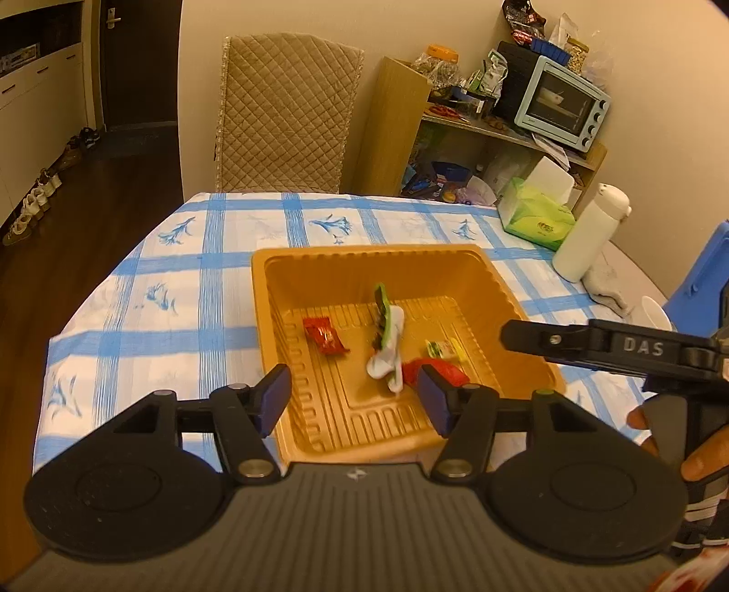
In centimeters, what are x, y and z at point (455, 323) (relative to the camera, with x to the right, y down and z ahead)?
(12.1, 4.2, 40.0)

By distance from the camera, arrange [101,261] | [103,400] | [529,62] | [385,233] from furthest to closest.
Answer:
[101,261], [529,62], [385,233], [103,400]

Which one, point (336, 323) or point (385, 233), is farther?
point (385, 233)

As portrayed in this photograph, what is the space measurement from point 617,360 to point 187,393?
0.321 m

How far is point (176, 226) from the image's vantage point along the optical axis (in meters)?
0.417

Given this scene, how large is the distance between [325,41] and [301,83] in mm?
157

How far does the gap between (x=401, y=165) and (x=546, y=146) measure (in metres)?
0.560

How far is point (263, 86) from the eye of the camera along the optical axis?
0.866 meters

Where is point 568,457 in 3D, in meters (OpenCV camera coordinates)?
(0.045, 0.036, 0.055)

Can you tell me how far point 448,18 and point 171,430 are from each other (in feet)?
4.617

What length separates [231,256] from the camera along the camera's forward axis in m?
0.401

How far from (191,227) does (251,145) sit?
68.3 cm

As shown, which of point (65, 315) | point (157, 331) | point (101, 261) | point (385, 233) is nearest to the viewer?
point (157, 331)

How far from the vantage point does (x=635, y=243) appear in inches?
39.15

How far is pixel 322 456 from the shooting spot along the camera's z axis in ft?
0.669

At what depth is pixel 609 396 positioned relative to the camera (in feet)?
1.194

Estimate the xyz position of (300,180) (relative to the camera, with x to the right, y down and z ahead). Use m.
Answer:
(-0.190, -0.372, 1.114)

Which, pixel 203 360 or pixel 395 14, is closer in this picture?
pixel 203 360

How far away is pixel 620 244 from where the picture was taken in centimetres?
106.5

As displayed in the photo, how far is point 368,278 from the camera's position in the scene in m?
0.374

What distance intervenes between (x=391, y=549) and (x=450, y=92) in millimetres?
1240

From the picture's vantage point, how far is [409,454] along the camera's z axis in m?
0.275

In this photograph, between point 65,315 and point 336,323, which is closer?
point 336,323
